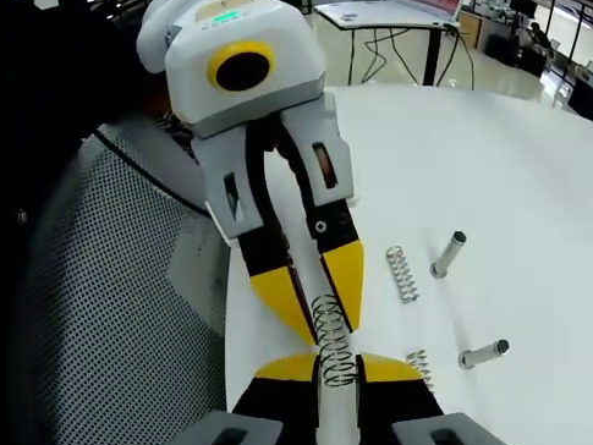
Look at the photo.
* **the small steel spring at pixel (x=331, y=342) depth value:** 13 cm
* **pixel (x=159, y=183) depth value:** 22 cm
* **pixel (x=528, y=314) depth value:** 16 cm
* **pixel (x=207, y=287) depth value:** 25 cm
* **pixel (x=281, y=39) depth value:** 8 cm
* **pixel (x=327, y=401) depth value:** 16 cm
